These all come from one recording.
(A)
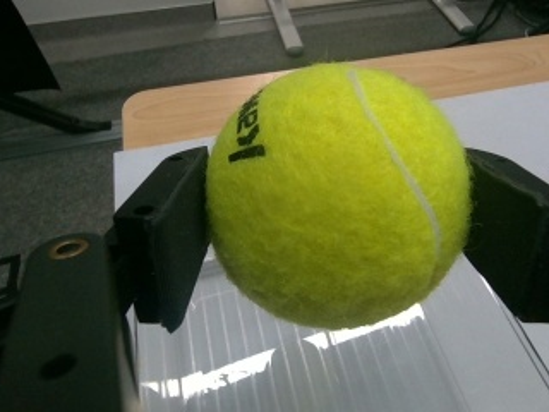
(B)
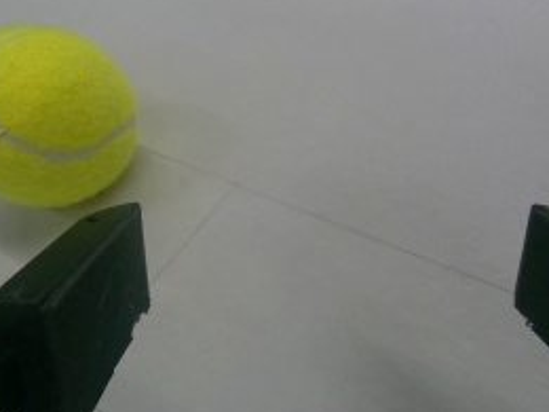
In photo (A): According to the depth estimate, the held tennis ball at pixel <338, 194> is 0.073 m from the camera.
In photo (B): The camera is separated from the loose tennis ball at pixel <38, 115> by 0.151 m.
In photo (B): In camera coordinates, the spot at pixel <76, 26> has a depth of 0.298 m.
